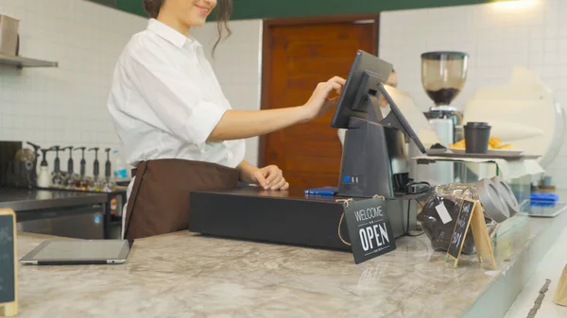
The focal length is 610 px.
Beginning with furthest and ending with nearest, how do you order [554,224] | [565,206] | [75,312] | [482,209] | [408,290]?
1. [565,206]
2. [554,224]
3. [482,209]
4. [408,290]
5. [75,312]

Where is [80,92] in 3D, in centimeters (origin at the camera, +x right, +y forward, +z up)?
(-152, 456, 50)

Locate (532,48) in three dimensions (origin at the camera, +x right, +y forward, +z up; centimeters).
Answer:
(180, 438, 80)

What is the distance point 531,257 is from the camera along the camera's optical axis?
1.56m

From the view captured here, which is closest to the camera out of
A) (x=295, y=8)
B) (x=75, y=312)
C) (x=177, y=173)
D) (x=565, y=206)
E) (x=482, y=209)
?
(x=75, y=312)

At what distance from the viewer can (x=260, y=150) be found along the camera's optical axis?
5.35 m

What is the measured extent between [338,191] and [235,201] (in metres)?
0.27

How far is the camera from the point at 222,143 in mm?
1829

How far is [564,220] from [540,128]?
1168 millimetres

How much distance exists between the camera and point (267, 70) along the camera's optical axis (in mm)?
5309

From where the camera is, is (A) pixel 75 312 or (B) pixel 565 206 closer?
(A) pixel 75 312

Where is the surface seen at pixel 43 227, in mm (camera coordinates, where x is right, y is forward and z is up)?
(-1303, 3299, -375)

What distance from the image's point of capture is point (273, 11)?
17.2 ft

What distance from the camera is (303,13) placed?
16.8 feet

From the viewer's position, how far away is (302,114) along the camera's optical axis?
1573 millimetres

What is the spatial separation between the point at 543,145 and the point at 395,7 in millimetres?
1888

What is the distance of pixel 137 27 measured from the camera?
5.12m

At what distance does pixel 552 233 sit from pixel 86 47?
3.65 meters

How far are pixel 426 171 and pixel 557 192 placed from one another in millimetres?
2377

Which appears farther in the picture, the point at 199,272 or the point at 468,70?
the point at 468,70

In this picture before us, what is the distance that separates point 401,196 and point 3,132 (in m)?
3.26

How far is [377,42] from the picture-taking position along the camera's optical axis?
4.88 meters

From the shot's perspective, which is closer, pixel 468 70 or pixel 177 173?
pixel 177 173
